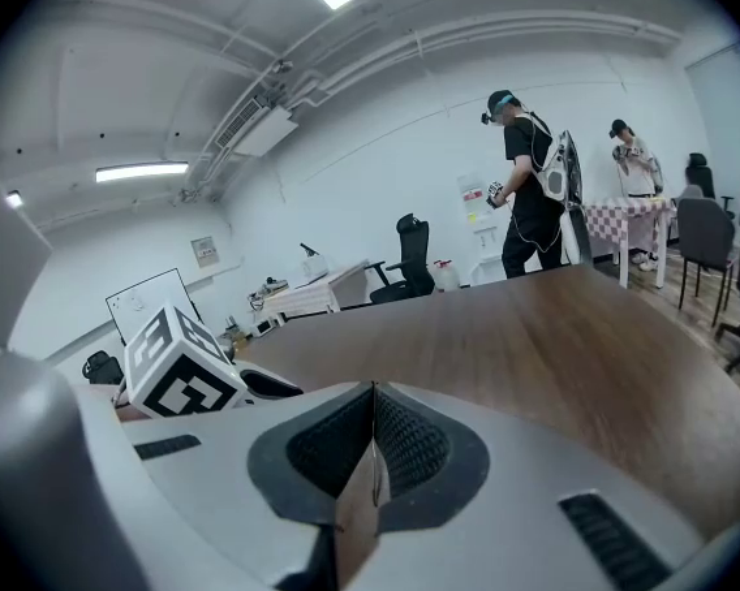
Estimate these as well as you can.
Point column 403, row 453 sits 84 millimeters from the camera.
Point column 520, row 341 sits 291 millimeters from the camera.
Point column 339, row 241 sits 2639 millimeters from the camera.
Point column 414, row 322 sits 510 millimeters from the camera.
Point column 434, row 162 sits 1822 millimeters from the camera.
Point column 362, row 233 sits 2470 millimeters from the camera.
